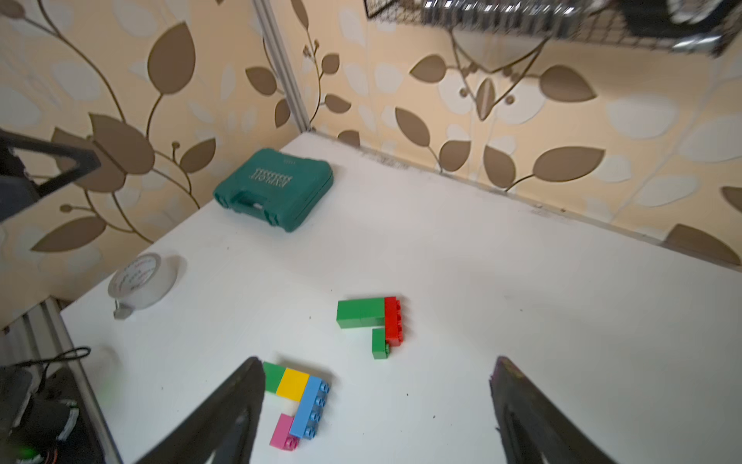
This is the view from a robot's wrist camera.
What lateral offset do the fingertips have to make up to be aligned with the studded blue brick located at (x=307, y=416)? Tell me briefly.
Estimate: 9.0cm to the left.
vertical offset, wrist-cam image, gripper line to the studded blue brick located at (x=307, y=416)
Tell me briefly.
Offset is 26.9cm down.
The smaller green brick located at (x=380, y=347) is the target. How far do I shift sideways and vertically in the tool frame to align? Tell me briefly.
Go 0.5cm to the right and 23.2cm down.
